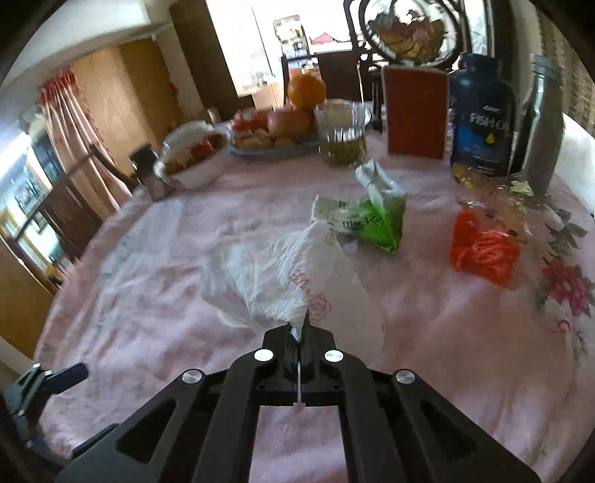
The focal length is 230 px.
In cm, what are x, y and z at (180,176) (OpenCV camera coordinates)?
(-18.2, -11.8, 30.5)

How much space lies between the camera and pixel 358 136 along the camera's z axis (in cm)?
27.6

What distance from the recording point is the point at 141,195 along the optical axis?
40.4 cm

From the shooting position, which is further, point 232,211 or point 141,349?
point 232,211

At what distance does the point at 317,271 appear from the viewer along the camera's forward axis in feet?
0.395

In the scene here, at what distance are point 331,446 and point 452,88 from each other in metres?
0.373

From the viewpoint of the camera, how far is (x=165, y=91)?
160.9cm

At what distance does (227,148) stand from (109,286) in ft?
0.943

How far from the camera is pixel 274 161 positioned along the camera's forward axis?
35.6cm

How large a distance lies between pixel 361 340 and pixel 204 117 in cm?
230.0

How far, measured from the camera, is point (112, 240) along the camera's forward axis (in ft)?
1.048

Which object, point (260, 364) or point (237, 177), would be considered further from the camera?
point (237, 177)

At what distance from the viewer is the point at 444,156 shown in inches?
10.98

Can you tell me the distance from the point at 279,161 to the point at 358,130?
14.0cm

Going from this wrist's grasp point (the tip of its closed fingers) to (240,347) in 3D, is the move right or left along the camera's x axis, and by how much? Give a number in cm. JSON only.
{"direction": "left", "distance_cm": 4.7}

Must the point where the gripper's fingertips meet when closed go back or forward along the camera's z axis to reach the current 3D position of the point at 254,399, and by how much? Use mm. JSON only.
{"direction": "back", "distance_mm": 68}

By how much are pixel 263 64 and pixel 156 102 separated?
150.8cm

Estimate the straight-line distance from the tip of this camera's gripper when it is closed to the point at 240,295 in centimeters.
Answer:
3.8

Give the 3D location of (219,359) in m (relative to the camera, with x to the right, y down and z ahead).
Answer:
(-0.064, 0.085, 0.162)

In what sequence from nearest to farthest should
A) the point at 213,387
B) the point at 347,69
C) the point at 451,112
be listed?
1. the point at 213,387
2. the point at 451,112
3. the point at 347,69

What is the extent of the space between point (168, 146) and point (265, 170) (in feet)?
0.797

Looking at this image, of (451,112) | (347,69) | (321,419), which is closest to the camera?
(321,419)

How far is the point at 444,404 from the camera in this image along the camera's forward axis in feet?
0.162

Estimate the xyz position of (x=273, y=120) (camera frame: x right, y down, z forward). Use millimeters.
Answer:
(-45, -237, 360)

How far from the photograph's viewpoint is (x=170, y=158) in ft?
1.152

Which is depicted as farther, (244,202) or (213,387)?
(244,202)

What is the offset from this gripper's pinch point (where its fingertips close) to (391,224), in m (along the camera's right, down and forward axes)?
(0.067, -0.057, 0.028)
